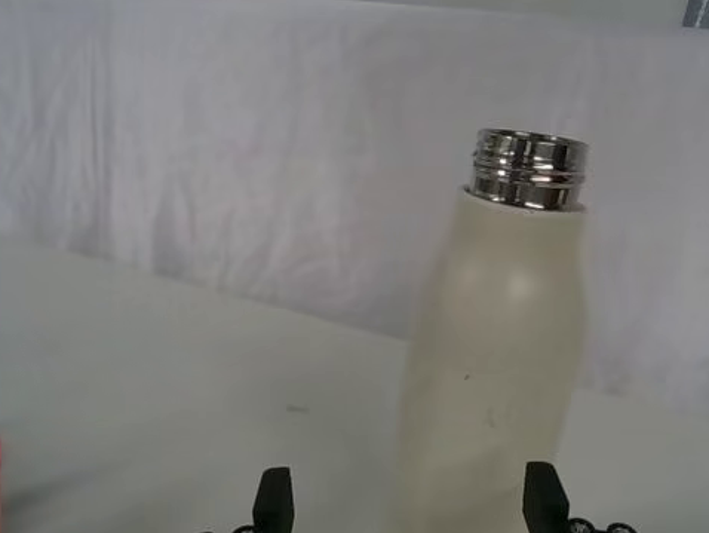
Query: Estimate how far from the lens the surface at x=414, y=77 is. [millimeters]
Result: 564 mm.
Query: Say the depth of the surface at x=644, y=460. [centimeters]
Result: 41.2 cm.
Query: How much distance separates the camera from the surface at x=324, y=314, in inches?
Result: 26.3 in.
